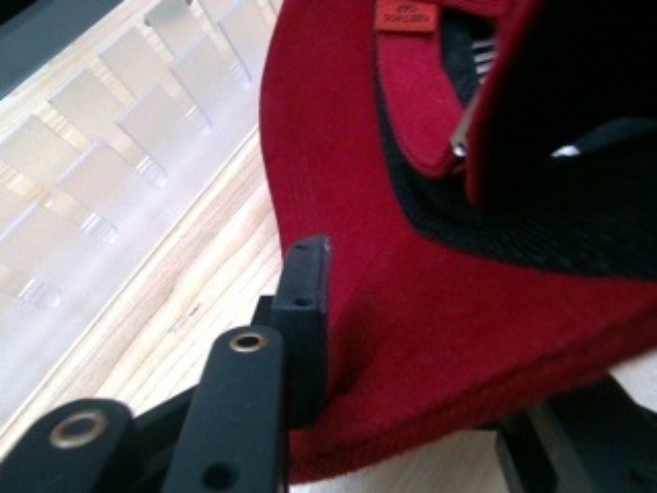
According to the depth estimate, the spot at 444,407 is 64 mm from the camera.
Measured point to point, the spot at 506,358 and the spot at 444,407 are 11 mm apart.
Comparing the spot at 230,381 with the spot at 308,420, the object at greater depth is the spot at 308,420.
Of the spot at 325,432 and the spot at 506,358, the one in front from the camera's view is the spot at 506,358.
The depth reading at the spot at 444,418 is 64 mm.
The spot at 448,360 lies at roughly 69 mm from the camera.
